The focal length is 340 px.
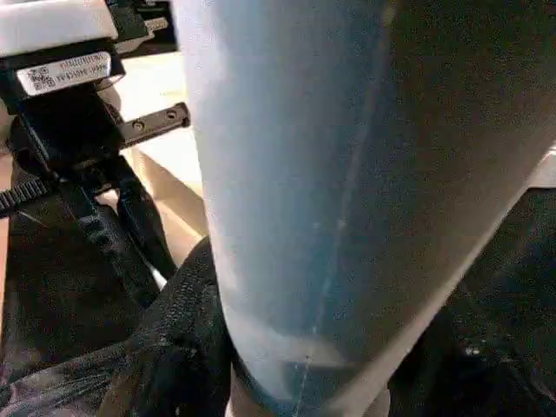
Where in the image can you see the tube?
(348,173)

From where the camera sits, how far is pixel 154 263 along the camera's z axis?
0.225m

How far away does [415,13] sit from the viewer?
0.032 m
